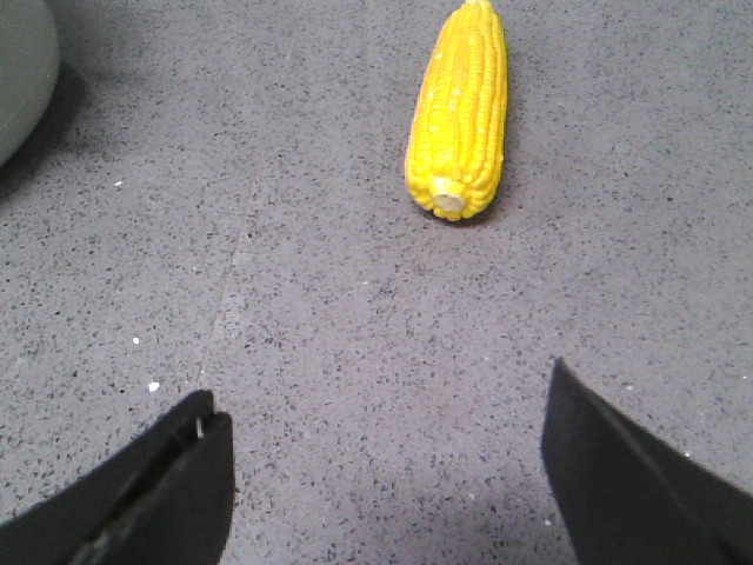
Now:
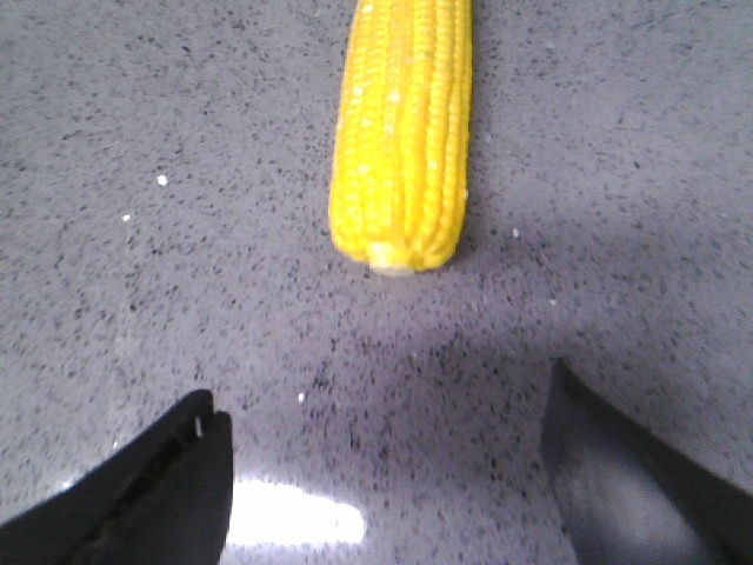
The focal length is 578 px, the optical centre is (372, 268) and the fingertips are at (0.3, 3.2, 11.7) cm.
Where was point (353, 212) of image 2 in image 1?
[424, 155]
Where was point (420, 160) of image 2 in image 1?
[472, 126]
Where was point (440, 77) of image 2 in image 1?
[487, 88]
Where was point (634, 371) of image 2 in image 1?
[630, 300]
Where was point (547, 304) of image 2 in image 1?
[561, 253]
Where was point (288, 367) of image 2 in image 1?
[361, 280]
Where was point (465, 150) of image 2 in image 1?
[502, 133]
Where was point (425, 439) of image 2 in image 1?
[465, 333]
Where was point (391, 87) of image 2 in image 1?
[454, 88]
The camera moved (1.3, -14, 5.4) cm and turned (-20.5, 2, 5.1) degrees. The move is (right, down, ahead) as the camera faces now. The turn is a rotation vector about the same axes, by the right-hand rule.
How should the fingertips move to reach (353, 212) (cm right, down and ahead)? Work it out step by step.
Same point in image 1: (424, 155)
Lens distortion: small
Without the rotation = (424, 155) rotated by (20.5, -2, -5.1) degrees = (388, -90)
Parallax in y = -90 − 212 = -302 px
Pixels from centre = -90 − 268 = -358 px
Depth = (focal length × move down − pixels from centre × move ahead) ÷ parallax = (578 × (-14) − (-358) × 5.4) ÷ (-302) = (-8092 − (-1933.2)) ÷ (-302) = -6158.8 ÷ (-302) = 20.4 cm
Right of the camera = (x − centre x) × depth ÷ focal length = (353 − 372) × 20.4 ÷ 578 = -0.7 cm
Down from the camera = (y − centre y) × depth ÷ focal length = (212 − 268) × 20.4 ÷ 578 = -2.0 cm
Offset = (right, down, depth) − fingertips = (-0.7, -2.0, 20.4) − (0.3, 3.2, 11.7) = (-1.0, -5.2, 8.7) cm
If I closed now, would that point be between the fingertips? no
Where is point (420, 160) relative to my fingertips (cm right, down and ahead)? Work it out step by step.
Same point in image 1: (472, 126)
Lens distortion: small
Without the rotation = (472, 126) rotated by (20.5, -2, -5.1) degrees = (441, -134)
Parallax in y = -134 − 160 = -294 px
Pixels from centre = -134 − 268 = -402 px
Depth = (focal length × move down − pixels from centre × move ahead) ÷ parallax = (578 × (-14) − (-402) × 5.4) ÷ (-294) = (-8092 − (-2170.8)) ÷ (-294) = -5921.2 ÷ (-294) = 20.1 cm
Right of the camera = (x − centre x) × depth ÷ focal length = (420 − 372) × 20.1 ÷ 578 = 1.7 cm
Down from the camera = (y − centre y) × depth ÷ focal length = (160 − 268) × 20.1 ÷ 578 = -3.8 cm
Offset = (right, down, depth) − fingertips = (1.7, -3.8, 20.1) − (0.3, 3.2, 11.7) = (1.4, -7.0, 8.4) cm
If I closed now, would that point be between the fingertips? no
